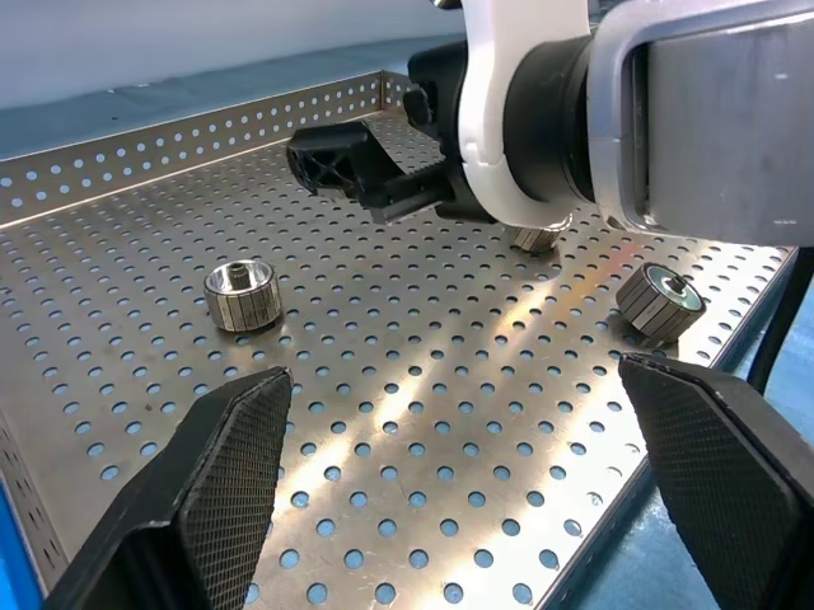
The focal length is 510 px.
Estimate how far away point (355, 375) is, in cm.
24.0
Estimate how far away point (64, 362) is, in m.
0.24
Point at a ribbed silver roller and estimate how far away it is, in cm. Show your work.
Location: (242, 289)
Edge pixels: (208, 302), (278, 289)
Size in the image = √((278 - 208)² + (302 - 289)²) = 71 px
Real size ≈ 3.5 cm
Depth = focal length × real size / size in the image = 510 × 3.5 / 71 = 25.1 cm
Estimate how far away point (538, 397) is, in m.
0.23
